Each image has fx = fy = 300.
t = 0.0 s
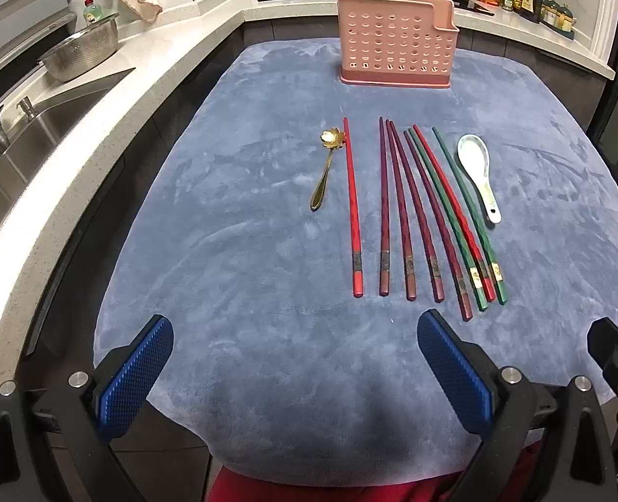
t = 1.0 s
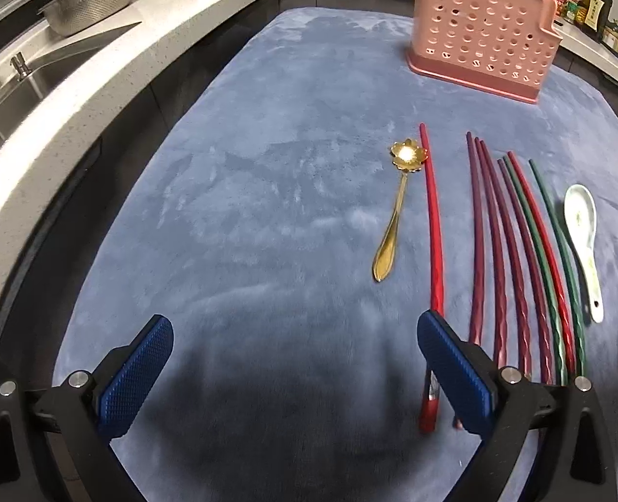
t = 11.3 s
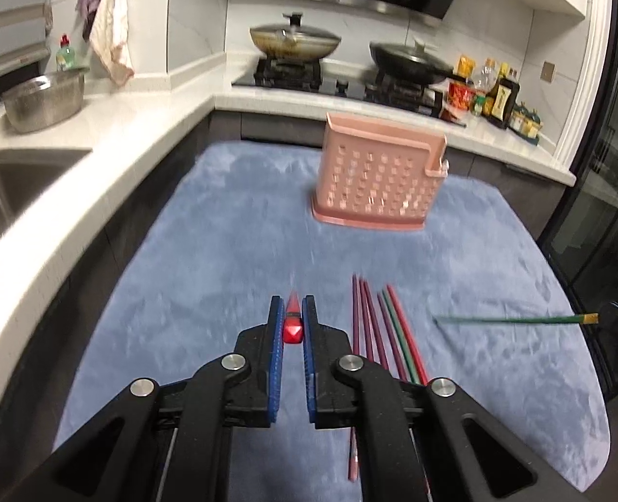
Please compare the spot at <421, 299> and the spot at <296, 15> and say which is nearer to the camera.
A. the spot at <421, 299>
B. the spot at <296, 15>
A. the spot at <421, 299>
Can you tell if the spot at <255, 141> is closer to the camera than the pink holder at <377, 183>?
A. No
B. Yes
A. No
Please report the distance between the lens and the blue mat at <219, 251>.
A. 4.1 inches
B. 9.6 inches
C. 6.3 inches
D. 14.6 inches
D. 14.6 inches
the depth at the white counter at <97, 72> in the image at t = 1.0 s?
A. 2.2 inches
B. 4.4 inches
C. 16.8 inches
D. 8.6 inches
D. 8.6 inches
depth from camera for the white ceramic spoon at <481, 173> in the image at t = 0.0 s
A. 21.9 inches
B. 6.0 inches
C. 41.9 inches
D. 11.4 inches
D. 11.4 inches
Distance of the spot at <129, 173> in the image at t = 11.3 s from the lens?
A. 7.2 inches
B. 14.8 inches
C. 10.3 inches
B. 14.8 inches
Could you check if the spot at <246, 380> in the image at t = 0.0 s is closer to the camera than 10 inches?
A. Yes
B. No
A. Yes
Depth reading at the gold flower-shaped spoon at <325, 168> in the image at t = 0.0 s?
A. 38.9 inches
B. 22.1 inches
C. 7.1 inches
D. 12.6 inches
D. 12.6 inches
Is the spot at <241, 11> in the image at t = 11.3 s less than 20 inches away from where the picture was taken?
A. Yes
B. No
B. No
